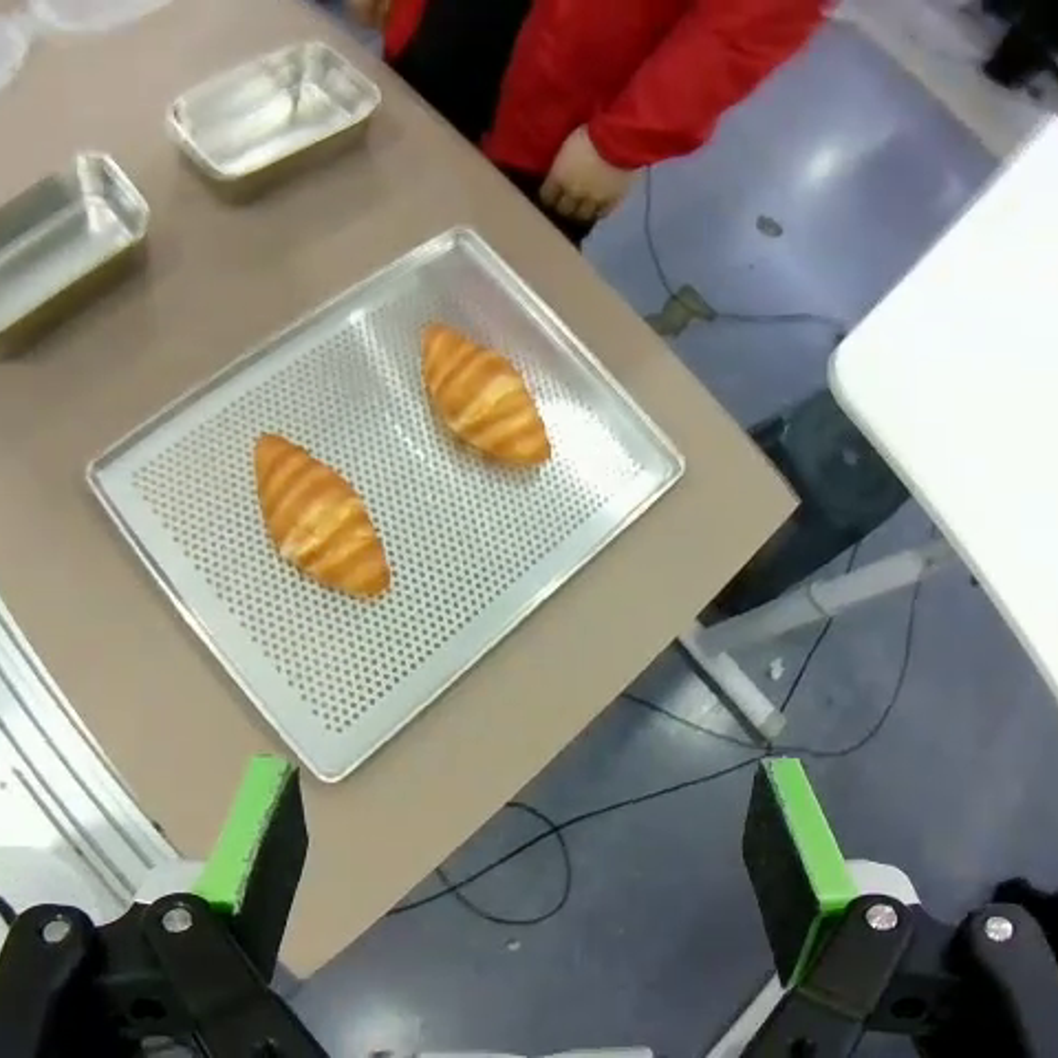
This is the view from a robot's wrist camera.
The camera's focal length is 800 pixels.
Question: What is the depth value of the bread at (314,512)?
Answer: 0.555 meters.

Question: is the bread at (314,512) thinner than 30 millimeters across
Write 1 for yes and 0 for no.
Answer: 0

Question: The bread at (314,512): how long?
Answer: 0.129 meters.

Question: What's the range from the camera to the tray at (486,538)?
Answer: 0.636 meters.

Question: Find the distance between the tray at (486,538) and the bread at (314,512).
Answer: 0.145 meters.

